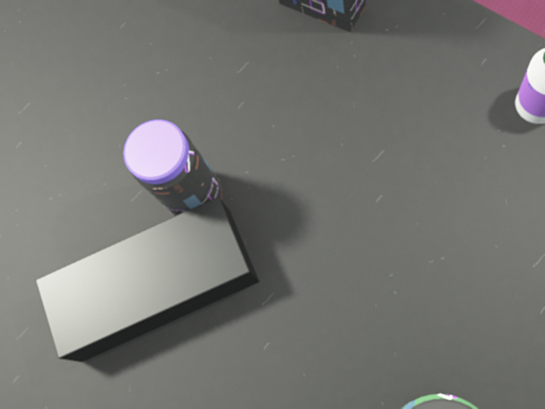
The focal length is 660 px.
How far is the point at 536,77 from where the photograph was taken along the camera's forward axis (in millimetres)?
590

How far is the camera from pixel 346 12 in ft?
2.244

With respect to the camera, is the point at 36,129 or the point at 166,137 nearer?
the point at 166,137

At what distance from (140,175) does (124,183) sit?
154 mm

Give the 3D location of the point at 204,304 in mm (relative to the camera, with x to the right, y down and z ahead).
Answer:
(-66, 98, 647)

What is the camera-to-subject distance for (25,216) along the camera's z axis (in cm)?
71.8

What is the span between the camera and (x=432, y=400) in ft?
1.500

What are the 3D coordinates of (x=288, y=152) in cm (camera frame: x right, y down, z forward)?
(1.6, -5.4, 68.9)

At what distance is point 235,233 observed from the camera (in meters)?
0.631

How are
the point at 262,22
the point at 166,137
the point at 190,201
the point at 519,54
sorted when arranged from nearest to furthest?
the point at 166,137 → the point at 190,201 → the point at 519,54 → the point at 262,22

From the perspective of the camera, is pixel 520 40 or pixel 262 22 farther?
pixel 262 22

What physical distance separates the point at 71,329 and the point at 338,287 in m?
0.255

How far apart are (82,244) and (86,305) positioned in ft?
0.313

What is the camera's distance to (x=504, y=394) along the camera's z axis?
1.924 ft

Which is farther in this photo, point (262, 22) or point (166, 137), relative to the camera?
point (262, 22)

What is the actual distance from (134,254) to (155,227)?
0.107ft

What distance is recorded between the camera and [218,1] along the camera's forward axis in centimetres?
75.9

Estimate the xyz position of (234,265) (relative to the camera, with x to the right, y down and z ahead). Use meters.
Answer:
(-0.035, 0.056, 0.610)

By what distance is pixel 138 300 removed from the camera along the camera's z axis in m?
0.615

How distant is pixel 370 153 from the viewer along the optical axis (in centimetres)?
67.4

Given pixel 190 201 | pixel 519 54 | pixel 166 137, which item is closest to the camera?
pixel 166 137

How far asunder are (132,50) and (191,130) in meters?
0.128

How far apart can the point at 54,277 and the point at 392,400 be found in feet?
1.108
